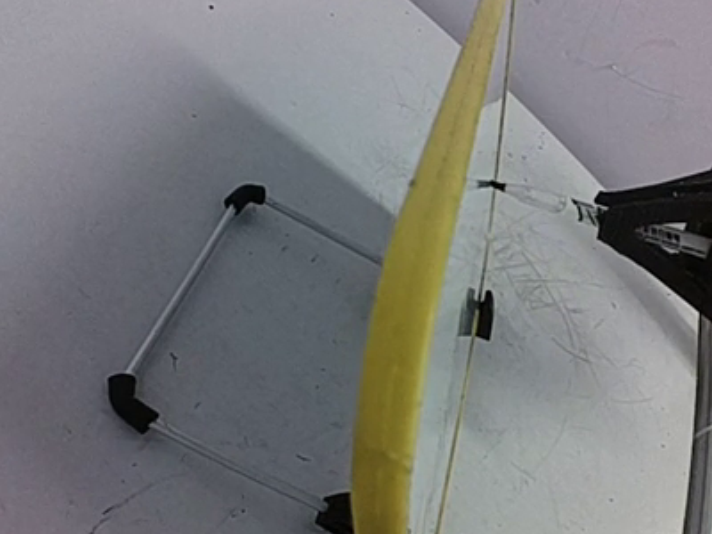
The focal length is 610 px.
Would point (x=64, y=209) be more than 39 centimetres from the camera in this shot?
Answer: nope
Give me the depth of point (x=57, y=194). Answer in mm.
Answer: The camera is 272 millimetres from point (x=57, y=194).
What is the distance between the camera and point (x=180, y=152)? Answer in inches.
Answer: 13 inches, roughly.
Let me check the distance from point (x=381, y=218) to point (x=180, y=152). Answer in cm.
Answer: Looks like 14 centimetres.
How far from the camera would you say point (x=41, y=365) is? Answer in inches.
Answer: 9 inches from the camera.
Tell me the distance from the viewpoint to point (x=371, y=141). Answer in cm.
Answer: The camera is 46 centimetres from point (x=371, y=141).
